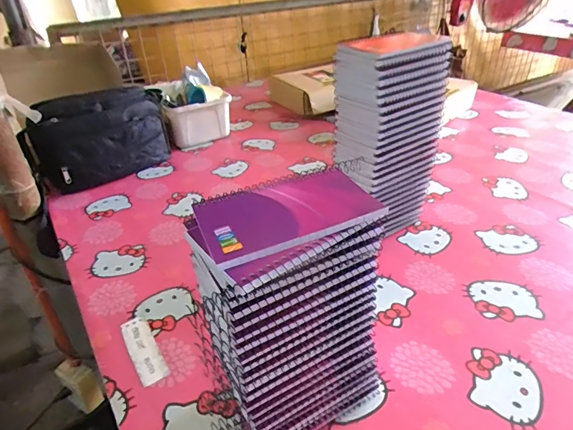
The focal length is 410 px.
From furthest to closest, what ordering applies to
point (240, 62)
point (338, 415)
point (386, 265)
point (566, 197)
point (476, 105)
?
1. point (240, 62)
2. point (476, 105)
3. point (566, 197)
4. point (386, 265)
5. point (338, 415)

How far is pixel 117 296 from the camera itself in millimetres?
567

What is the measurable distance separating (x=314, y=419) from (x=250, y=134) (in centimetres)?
77.8

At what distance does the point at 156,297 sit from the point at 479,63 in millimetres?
2090

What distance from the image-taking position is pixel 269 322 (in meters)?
0.301

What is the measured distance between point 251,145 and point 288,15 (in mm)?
778

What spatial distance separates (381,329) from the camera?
19.95 inches

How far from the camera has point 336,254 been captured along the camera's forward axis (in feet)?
0.993

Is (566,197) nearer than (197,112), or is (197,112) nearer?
(566,197)

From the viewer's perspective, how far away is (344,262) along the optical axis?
12.33 inches

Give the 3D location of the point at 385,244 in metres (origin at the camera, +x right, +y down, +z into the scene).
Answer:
(0.155, 0.047, 0.642)

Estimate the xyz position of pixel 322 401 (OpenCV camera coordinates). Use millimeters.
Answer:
(34, 173, 380)

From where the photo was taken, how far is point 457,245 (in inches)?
24.88

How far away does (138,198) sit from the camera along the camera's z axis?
78.6 cm

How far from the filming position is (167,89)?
1068mm

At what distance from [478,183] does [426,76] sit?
1.068 feet

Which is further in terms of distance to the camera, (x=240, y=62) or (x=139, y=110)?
(x=240, y=62)

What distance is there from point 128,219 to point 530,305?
2.093 feet

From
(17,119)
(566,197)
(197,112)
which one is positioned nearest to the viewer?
(566,197)

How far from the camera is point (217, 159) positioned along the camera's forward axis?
0.922 m

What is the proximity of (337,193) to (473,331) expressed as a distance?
29.4 cm

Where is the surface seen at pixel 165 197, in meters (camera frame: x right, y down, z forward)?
(-0.231, -0.034, 0.779)

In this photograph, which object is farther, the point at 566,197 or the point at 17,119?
the point at 17,119
